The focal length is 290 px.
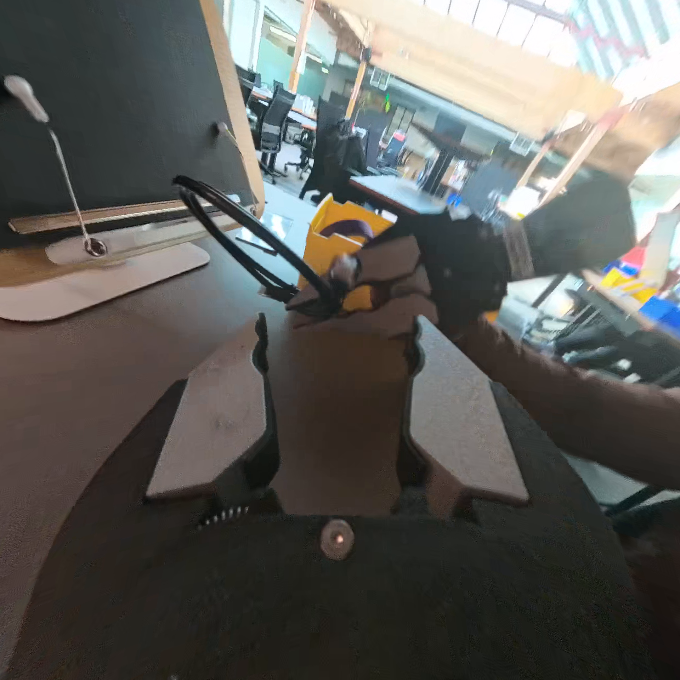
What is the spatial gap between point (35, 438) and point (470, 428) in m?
0.25

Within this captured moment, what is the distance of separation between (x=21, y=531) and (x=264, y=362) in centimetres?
16.2

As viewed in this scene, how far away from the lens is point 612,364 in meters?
2.06

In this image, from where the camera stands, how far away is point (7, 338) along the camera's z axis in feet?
0.70

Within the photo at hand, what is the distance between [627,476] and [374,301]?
0.39m

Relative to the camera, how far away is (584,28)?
3.98 m

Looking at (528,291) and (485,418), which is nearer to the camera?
(485,418)

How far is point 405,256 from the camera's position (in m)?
0.20

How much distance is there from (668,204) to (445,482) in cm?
506.5

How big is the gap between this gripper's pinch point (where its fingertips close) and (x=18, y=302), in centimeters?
28.0

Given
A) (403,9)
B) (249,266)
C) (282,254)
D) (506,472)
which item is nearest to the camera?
(506,472)

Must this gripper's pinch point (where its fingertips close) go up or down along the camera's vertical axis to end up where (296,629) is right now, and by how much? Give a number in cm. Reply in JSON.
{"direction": "down", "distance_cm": 5.5}

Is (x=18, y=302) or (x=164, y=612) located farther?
(x=18, y=302)

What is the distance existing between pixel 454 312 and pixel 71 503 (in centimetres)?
26.1

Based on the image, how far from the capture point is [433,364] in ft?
0.32

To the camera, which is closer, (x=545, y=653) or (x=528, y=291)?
(x=545, y=653)

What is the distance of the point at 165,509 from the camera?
58mm

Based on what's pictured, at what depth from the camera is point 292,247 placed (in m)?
0.54

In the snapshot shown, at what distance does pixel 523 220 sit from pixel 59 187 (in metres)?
0.29

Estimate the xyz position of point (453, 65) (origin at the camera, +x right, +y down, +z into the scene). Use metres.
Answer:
(1.948, -4.698, 4.880)

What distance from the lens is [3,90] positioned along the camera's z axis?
15.8 centimetres

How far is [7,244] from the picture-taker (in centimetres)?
15.9

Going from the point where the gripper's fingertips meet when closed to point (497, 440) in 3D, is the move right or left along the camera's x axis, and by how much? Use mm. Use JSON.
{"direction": "right", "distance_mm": 40}

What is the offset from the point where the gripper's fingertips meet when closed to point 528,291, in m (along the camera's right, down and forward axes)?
(2.779, -0.702, 4.043)

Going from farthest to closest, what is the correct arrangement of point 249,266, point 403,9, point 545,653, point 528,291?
point 403,9 > point 528,291 > point 249,266 > point 545,653

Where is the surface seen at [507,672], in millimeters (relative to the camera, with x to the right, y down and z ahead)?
(22, 43, 37)

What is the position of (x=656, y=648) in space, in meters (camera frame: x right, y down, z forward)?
(0.276, 0.269, 0.249)
